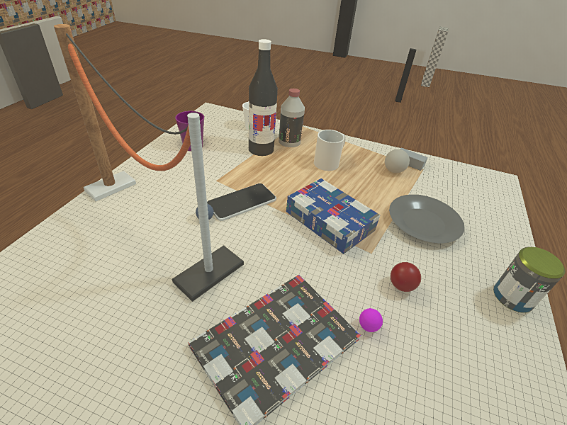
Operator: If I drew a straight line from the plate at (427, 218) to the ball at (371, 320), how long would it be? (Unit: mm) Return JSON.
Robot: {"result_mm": 371}
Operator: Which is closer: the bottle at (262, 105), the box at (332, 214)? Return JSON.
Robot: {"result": "box"}
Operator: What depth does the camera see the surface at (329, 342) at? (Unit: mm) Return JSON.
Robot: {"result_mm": 586}
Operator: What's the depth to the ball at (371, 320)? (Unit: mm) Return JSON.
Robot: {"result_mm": 599}
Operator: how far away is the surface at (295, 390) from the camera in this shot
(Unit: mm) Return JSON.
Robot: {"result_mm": 534}
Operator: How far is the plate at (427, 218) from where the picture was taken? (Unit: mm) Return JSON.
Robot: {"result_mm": 863}
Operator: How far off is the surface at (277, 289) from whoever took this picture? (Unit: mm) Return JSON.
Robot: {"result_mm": 660}
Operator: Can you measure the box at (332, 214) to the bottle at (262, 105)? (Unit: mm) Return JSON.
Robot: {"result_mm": 363}
